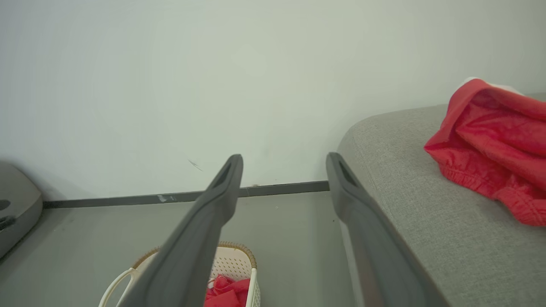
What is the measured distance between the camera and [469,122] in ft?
0.676

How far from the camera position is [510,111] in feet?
0.633

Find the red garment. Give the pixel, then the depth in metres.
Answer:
(495, 144), 0.191 metres

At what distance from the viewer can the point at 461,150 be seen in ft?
0.719

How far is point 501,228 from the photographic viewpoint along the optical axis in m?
0.183

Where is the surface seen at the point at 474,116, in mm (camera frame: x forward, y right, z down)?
(203, 200, -53)

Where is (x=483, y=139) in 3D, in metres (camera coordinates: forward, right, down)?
(0.195, 0.202, -0.029)

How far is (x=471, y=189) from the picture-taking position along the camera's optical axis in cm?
22.6

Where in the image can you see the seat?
(405,205)

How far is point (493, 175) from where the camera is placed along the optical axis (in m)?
0.202

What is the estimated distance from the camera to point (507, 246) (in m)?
0.170

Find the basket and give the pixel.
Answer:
(239, 260)

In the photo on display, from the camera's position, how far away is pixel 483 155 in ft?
0.668
